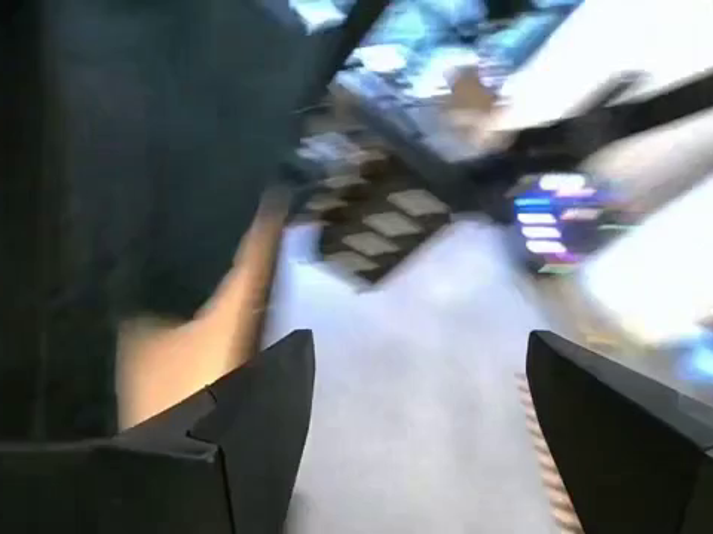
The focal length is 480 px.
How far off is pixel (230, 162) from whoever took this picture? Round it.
Approx. 25 centimetres.

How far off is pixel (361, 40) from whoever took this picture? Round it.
Approx. 45 centimetres.

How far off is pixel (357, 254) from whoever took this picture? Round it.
Approx. 62 centimetres.

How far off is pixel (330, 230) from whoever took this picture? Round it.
Approx. 60 centimetres.

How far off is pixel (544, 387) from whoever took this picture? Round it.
Approx. 10 centimetres.

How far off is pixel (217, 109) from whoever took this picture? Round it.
Approx. 25 centimetres.

